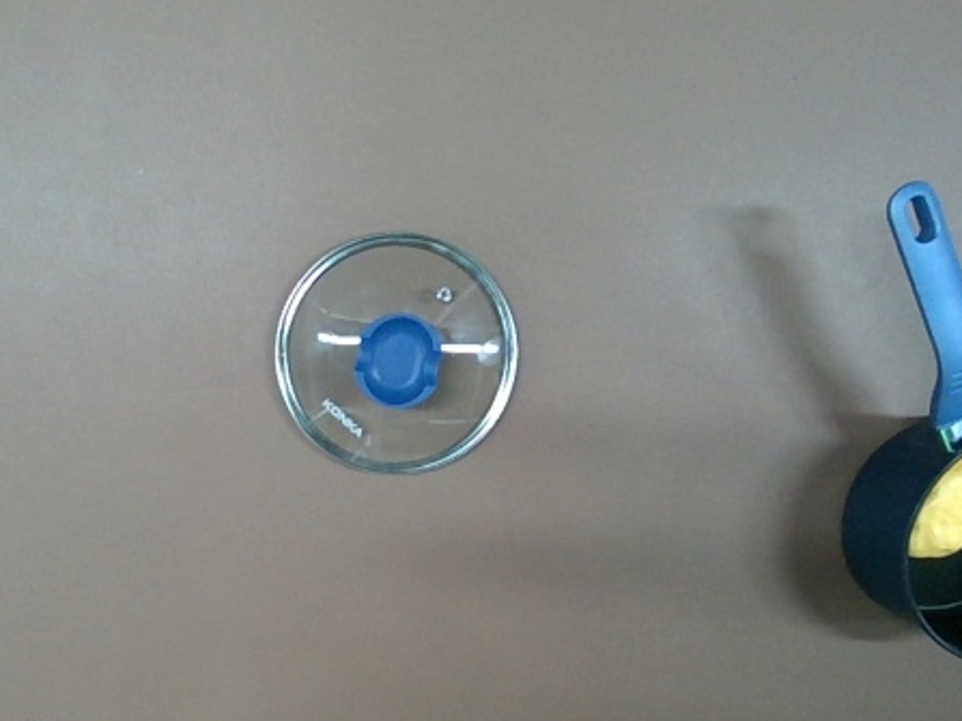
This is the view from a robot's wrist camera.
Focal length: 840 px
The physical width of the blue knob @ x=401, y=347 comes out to 5.4 cm.
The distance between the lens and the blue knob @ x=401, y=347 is 54.7 cm.
